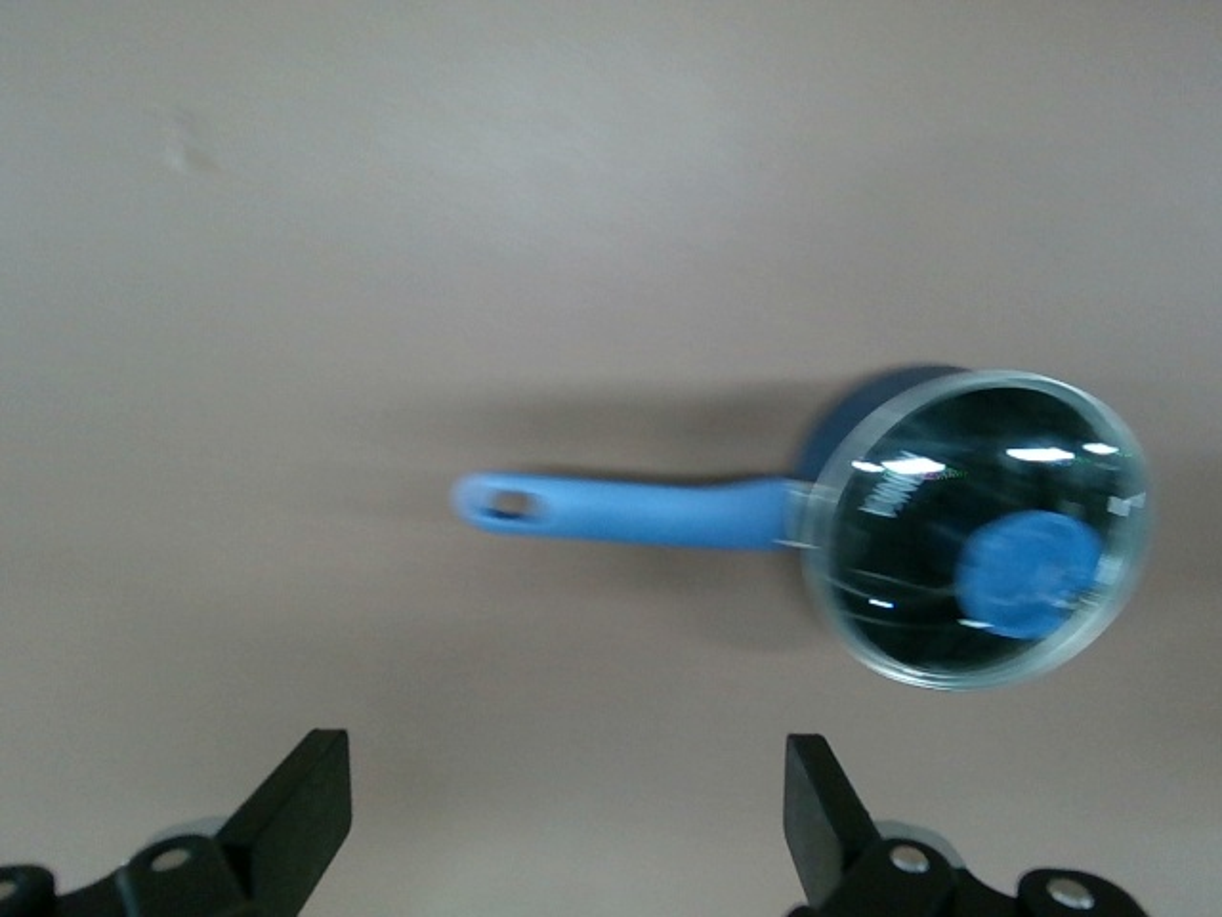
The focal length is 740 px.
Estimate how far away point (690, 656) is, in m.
0.481
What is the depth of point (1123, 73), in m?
0.397
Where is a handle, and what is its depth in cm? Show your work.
Position in the image: (736, 516)
Opposite edges: (620, 541), (621, 482)
Apparent size = √((621 - 620)² + (541 - 482)²) = 59 px
Physical size ≈ 2.9 cm
Depth = focal length · physical size / apparent size = 740 · 2.9 / 59 = 36.4 cm
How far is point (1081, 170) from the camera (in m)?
0.409
